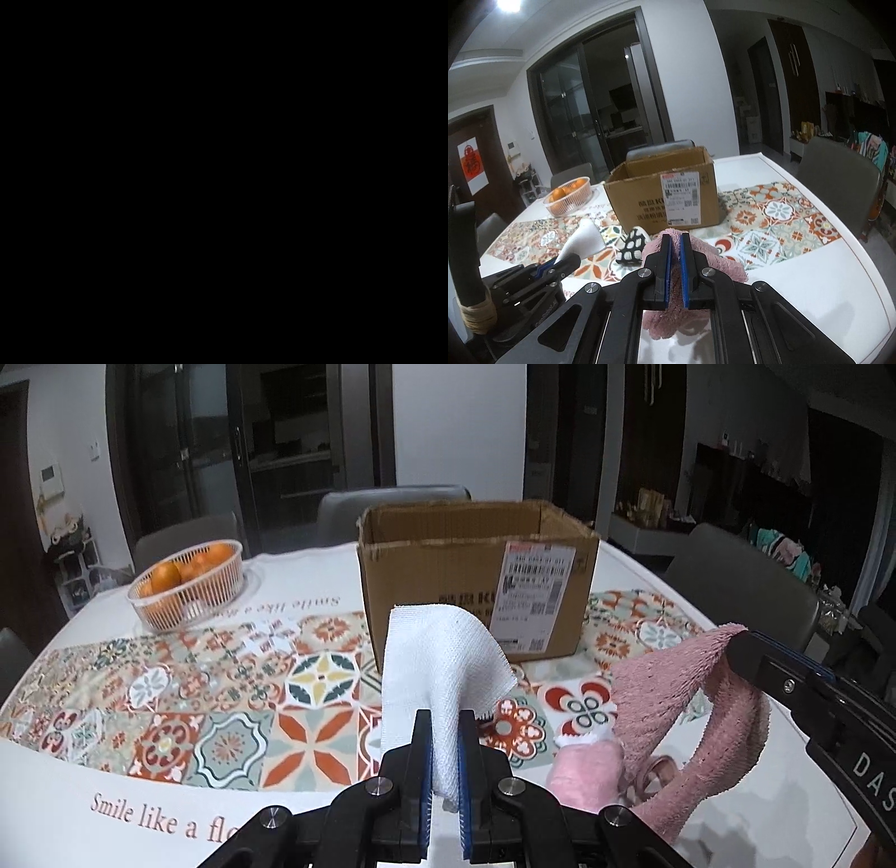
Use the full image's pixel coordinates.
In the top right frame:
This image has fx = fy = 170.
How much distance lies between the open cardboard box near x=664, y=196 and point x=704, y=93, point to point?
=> 131 cm
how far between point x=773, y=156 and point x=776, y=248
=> 284 cm
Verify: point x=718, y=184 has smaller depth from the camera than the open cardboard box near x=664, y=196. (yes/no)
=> no
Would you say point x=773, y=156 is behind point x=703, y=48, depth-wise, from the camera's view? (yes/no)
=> yes
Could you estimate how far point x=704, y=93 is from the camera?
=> 130 cm
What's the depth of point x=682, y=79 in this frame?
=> 125 cm
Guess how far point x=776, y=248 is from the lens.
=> 28 cm
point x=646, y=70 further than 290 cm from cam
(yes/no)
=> no
